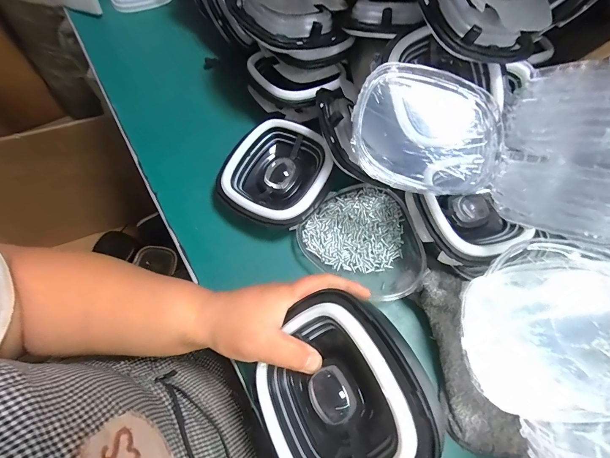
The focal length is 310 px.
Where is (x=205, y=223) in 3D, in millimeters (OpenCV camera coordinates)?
(-308, -16, 966)

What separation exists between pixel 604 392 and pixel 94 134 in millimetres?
1055

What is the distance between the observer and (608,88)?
0.865 feet

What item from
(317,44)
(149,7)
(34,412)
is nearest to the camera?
(34,412)

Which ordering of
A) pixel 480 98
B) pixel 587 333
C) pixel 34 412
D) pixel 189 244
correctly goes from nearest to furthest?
pixel 34 412
pixel 587 333
pixel 480 98
pixel 189 244

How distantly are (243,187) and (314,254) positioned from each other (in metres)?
0.121

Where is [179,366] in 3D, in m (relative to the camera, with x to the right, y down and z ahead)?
(-0.155, 0.170, 0.385)

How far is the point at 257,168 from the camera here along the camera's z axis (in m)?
0.395

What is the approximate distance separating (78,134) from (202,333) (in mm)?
807

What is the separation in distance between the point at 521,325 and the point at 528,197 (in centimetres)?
12.7

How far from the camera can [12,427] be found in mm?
182

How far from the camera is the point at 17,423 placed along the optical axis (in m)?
0.185

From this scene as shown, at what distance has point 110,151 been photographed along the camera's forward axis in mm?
885

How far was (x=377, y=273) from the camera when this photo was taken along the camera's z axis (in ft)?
1.203

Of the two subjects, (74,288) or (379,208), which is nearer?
(74,288)

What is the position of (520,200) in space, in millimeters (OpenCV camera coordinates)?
(217, -29, 314)

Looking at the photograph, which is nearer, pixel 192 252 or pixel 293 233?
pixel 293 233

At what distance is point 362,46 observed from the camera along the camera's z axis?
17.09 inches

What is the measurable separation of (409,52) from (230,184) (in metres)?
0.249

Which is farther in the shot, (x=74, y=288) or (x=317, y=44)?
(x=317, y=44)

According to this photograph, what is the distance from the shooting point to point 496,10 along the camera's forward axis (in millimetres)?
290

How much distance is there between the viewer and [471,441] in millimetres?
305

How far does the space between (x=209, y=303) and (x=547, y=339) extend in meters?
0.317
